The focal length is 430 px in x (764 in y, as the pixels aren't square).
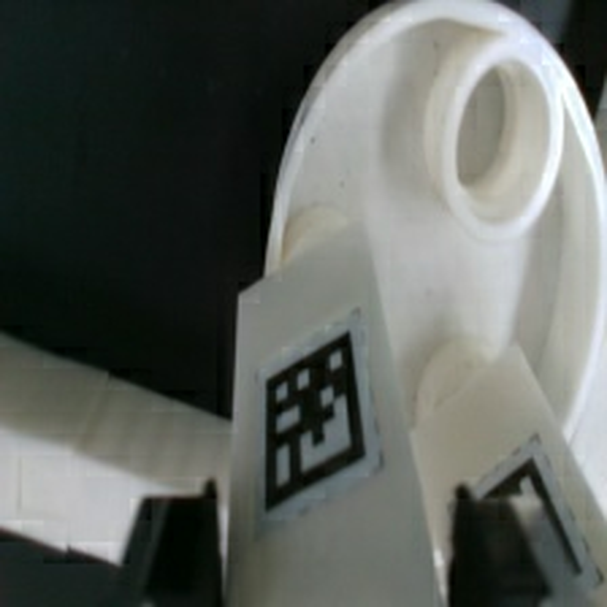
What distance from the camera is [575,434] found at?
0.134 m

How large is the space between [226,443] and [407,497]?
0.097 metres

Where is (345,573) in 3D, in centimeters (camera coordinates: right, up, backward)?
(0.6, -2.5, -6.8)

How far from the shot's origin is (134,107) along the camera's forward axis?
0.462 feet

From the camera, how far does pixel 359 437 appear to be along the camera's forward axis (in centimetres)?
7.9

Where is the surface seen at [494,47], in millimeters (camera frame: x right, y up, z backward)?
(48, 37, -111)

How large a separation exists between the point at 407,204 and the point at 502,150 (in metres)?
0.030

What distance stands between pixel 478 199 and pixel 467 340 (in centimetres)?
2.9

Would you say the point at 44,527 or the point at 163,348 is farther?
the point at 163,348

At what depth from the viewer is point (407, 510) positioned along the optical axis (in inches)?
2.70

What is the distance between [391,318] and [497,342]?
0.123 feet

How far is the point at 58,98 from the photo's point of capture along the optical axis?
5.51 inches

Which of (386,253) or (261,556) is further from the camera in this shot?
(386,253)

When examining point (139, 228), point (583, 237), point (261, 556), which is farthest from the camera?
point (139, 228)

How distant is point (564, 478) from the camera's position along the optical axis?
105 mm

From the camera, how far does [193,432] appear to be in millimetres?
153

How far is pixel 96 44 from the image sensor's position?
0.450ft

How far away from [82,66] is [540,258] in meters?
0.154

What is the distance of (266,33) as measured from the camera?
0.137 meters

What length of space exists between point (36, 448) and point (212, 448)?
0.053 m

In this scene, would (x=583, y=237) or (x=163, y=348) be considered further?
(x=163, y=348)

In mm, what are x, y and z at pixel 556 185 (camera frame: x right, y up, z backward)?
(79, 20, -136)

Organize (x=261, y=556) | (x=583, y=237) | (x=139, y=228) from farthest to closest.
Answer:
(x=139, y=228)
(x=583, y=237)
(x=261, y=556)
